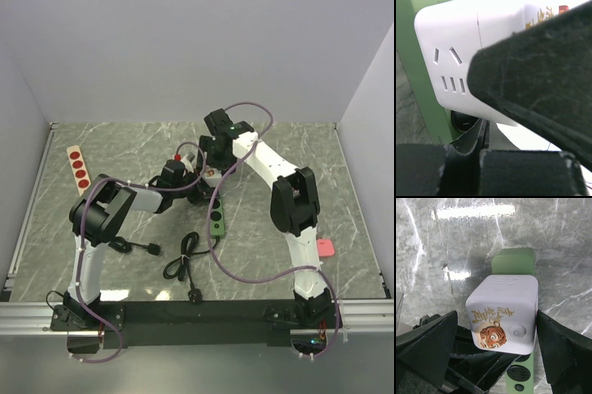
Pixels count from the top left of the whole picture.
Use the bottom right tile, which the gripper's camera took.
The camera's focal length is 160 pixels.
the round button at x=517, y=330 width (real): 13 millimetres.
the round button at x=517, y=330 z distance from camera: 132 millimetres.
